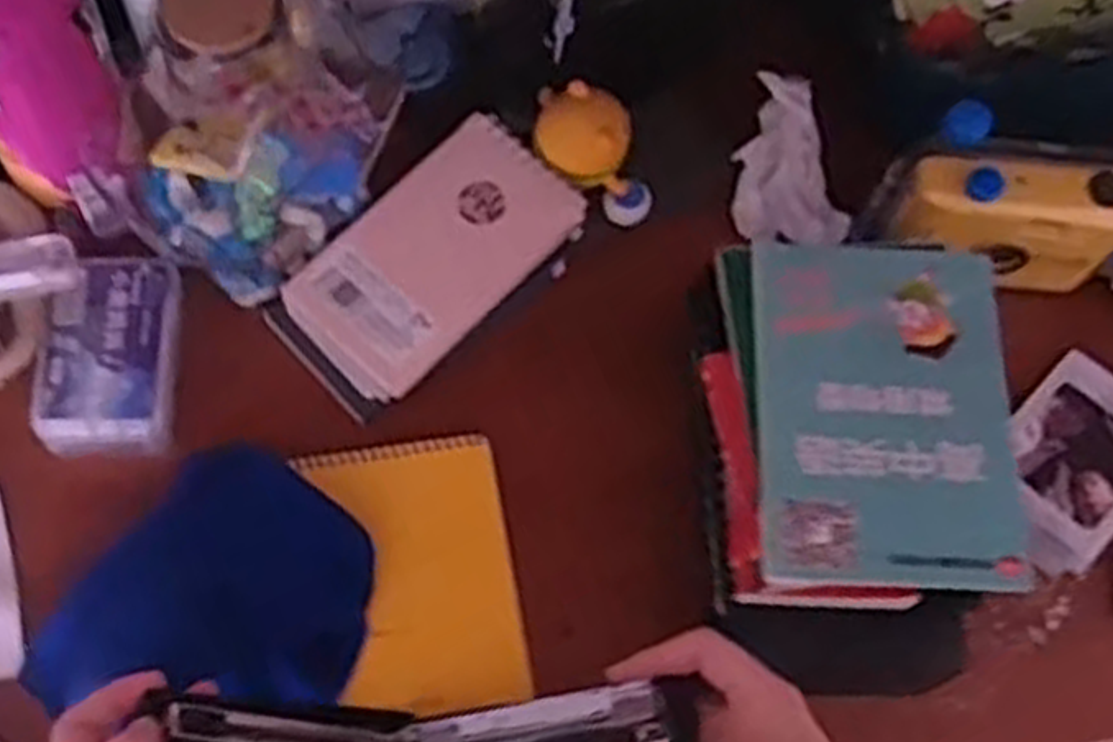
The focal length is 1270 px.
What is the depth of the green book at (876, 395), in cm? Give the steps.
Edge pixels: (891, 249), (891, 587)
Physical size ≈ 13.3 cm
Apparent size = 587 − 249 = 338 px
Depth = focal length × physical size ÷ apparent size = 1270 × 13.3 ÷ 338 = 50.0 cm
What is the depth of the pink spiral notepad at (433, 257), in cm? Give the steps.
Edge pixels: (324, 359), (536, 157)
Physical size ≈ 13.8 cm
Apparent size = √((536 − 324)² + (359 − 157)²) = 293 px
Depth = focal length × physical size ÷ apparent size = 1270 × 13.8 ÷ 293 = 59.8 cm
